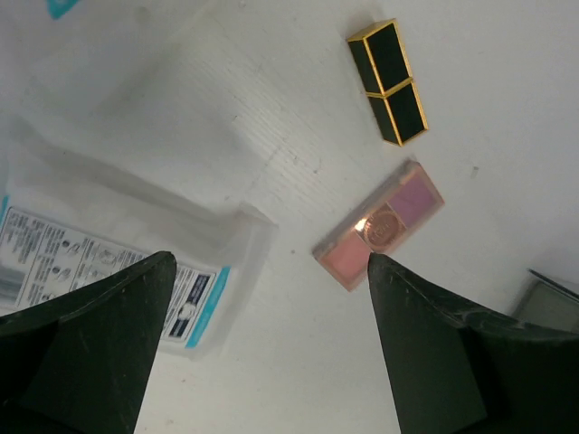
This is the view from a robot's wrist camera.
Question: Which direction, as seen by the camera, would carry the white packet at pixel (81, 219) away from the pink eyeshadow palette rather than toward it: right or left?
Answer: Left.

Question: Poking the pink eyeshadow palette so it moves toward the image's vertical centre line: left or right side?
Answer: Right.

